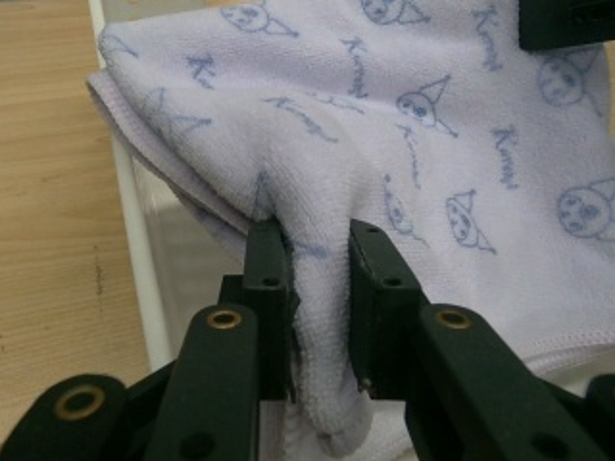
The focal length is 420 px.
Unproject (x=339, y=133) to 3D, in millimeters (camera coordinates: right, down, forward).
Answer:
(10, -30, 132)

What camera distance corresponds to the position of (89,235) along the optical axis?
211mm

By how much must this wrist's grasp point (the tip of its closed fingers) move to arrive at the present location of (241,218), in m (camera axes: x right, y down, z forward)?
(-0.018, -0.011, 0.003)

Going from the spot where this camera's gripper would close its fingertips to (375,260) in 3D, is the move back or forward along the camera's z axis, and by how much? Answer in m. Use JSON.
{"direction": "back", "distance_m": 0.028}

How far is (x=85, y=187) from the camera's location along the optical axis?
0.228 metres

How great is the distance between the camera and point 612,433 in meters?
0.057

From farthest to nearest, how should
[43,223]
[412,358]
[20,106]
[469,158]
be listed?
1. [20,106]
2. [43,223]
3. [469,158]
4. [412,358]

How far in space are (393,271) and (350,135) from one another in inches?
2.89

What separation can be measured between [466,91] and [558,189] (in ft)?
0.177

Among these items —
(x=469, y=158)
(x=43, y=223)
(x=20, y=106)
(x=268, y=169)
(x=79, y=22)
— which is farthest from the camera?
(x=79, y=22)

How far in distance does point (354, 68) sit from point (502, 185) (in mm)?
76

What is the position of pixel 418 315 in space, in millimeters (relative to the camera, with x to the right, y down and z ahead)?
(20, 16, 78)

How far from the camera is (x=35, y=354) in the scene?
6.78 inches

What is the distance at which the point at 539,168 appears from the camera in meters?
0.177

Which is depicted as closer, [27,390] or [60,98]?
[27,390]

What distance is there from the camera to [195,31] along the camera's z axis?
0.142 meters

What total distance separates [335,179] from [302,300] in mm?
33

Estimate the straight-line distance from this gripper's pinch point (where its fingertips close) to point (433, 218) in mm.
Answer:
58

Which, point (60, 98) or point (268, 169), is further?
point (60, 98)

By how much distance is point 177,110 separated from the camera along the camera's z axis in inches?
4.50

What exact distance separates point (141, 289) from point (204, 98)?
5.9cm

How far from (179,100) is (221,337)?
8.0 centimetres

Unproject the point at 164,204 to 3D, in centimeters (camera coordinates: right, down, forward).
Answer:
(-8.1, -1.5, 22.9)

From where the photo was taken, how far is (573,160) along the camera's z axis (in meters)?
0.177

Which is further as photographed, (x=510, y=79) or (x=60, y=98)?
(x=60, y=98)

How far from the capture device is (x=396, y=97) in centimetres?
17.6

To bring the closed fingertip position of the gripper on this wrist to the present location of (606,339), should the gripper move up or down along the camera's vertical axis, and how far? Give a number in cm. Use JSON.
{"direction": "down", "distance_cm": 3.0}
